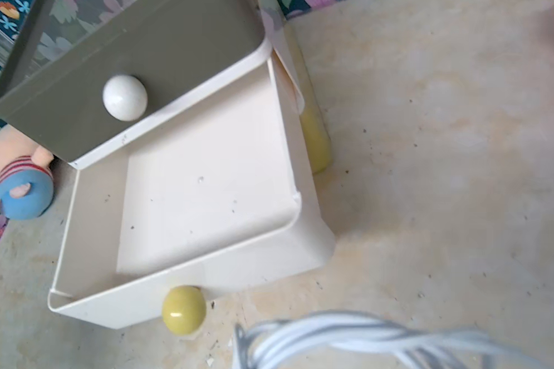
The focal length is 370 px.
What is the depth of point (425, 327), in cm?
25.8
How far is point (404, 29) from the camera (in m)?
0.397
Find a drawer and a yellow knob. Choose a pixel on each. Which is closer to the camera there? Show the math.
Drawer: pixel (195, 209), depth ≈ 30.6 cm
Yellow knob: pixel (184, 302), depth ≈ 23.2 cm
Compare the depths: 23.2 < 30.6
Closer: yellow knob
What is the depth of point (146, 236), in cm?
32.4
